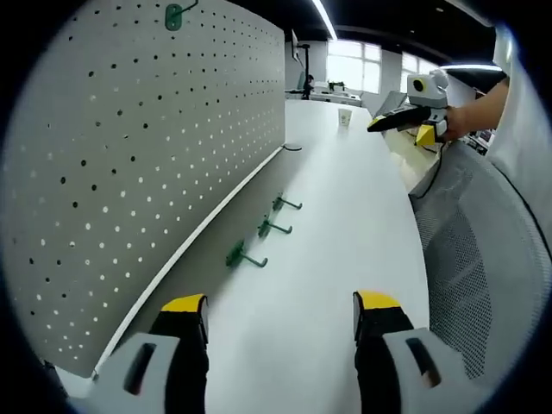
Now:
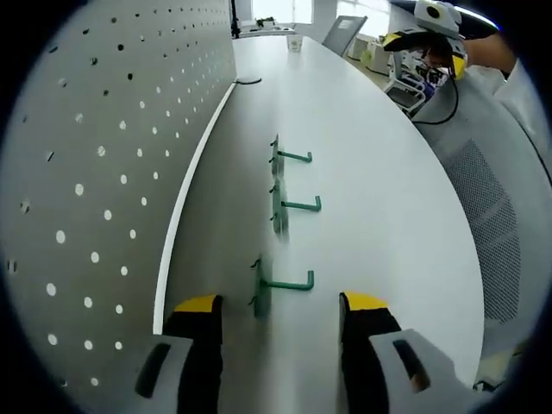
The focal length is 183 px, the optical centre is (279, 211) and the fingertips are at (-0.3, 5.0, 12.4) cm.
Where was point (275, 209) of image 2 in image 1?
[264, 223]
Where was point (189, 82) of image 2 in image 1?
[234, 133]
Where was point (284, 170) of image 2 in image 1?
[280, 209]
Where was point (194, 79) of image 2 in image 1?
[240, 132]
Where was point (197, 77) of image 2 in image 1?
[244, 130]
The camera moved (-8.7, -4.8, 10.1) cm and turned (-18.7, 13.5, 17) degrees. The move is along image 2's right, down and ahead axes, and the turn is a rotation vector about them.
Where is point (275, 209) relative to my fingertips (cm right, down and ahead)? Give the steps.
In image 1: (264, 223)
Lens distortion: small
Without the rotation = (264, 223) rotated by (18.7, -13.5, -17) degrees = (213, 173)
Parallax in x = 213 - 275 = -62 px
Pixels from centre = 213 - 279 = -66 px
Depth = (focal length * move right - pixels from centre * move ahead) / parallax = (183 * (-8.7) - (-66) * 10.1) / (-62) = (-1592.1 - (-666.6)) / (-62) = -925.5 / (-62) = 14.9 cm
Right of the camera = (x - centre x) * depth / focal length = (275 - 279) * 14.9 / 183 = -0.3 cm
Down from the camera = (y - centre y) * depth / focal length = (209 - 211) * 14.9 / 183 = -0.2 cm
From the fingertips = (right, down, depth) - fingertips = (-0.3, -0.2, 14.9) - (-0.3, 5.0, 12.4) = (0.0, -5.2, 2.5) cm
Between the fingers? no
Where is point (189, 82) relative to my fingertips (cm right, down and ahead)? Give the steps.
In image 1: (234, 133)
Lens distortion: too large to triangulate
Depth by eye: about 14.4 cm
Right of the camera: about -9.8 cm
Down from the camera: about -14.0 cm
From the fingertips = (right, down, depth) - fingertips = (-9.8, -14.0, 14.4) - (-0.3, 5.0, 12.4) = (-9.5, -19.0, 2.0) cm
Between the fingers? no
